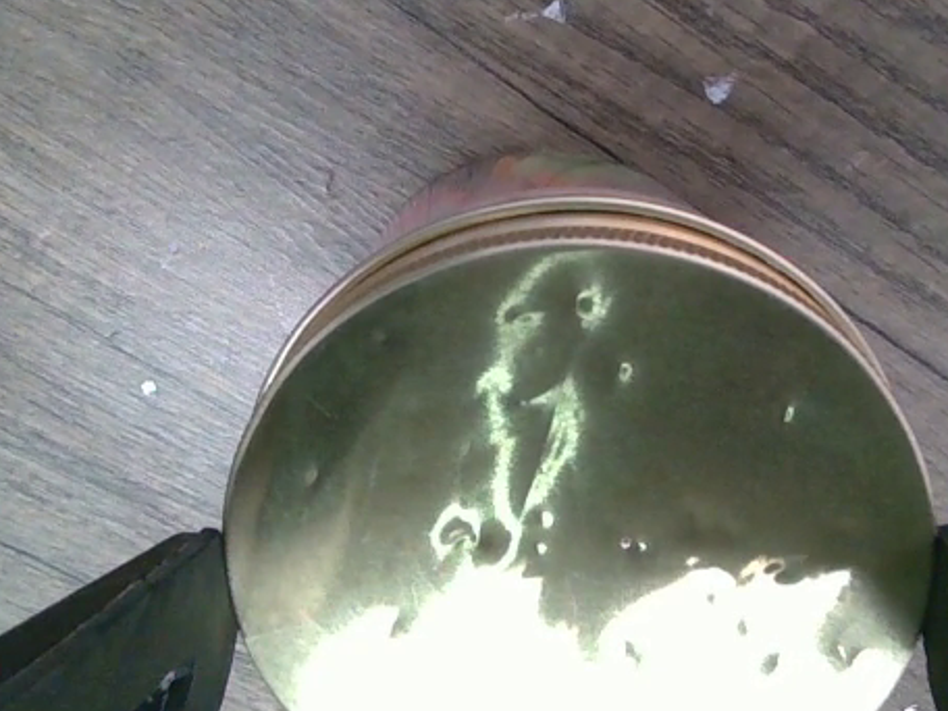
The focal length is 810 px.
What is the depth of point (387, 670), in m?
0.093
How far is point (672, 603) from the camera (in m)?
0.090
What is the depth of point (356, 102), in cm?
14.9
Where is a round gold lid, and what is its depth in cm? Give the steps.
Position in the image: (578, 516)
Opposite edges: (227, 510), (930, 510)
Span in the image = 930 − 227 = 703 px
Real span ≈ 7.8 cm
Depth = focal length × real span / span in the image = 810 × 7.8 / 703 = 9.0 cm
